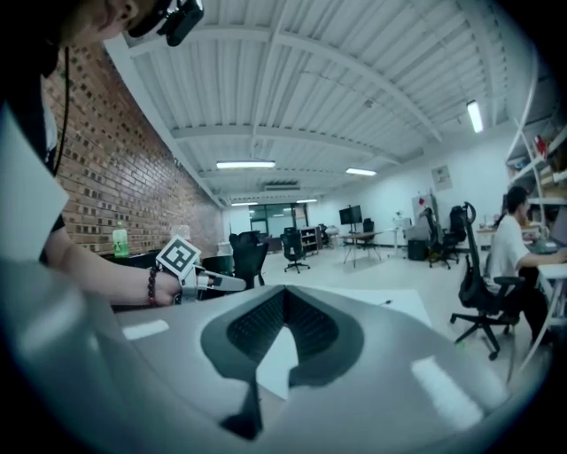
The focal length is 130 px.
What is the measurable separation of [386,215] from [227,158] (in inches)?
193.65

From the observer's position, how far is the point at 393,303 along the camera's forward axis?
15.81 inches

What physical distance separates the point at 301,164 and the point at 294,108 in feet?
6.501

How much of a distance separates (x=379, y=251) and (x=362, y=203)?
195.0 cm

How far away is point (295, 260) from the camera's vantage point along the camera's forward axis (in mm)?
3071

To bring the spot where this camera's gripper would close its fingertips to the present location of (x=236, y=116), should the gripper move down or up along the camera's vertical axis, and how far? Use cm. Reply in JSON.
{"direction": "up", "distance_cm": 168.5}

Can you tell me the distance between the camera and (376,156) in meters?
2.850

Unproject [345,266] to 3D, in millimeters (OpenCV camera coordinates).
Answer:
(1462, 1071, 3000)

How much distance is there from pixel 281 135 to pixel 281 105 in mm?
526

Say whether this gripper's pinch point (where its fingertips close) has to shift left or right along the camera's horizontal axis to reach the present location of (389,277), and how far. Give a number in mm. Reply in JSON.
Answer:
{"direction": "right", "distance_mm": 1839}

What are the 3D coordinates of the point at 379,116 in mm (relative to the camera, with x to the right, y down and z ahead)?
(1682, -1890, 1727)

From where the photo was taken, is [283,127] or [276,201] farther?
[276,201]

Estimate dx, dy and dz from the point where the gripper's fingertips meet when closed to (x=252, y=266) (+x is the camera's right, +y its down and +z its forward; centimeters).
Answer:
(-32.8, 39.0, 117.7)

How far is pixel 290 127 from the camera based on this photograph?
209.8 centimetres

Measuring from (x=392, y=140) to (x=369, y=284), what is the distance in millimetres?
3231

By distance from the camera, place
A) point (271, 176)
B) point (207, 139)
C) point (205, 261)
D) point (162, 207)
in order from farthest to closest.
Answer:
point (271, 176) > point (205, 261) > point (207, 139) > point (162, 207)

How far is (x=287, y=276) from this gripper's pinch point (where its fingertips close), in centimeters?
299.6

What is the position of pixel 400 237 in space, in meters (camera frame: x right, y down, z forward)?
(3.523, 0.462, 3.383)

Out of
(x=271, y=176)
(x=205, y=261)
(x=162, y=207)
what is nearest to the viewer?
(x=162, y=207)

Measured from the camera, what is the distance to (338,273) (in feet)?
8.623

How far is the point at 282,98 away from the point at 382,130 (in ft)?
7.100

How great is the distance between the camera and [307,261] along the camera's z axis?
3889 mm

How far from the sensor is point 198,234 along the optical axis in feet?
8.799

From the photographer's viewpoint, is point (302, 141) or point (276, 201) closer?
point (302, 141)

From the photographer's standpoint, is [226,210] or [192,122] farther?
[226,210]

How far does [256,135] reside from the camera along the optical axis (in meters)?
1.955

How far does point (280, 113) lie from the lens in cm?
176.7
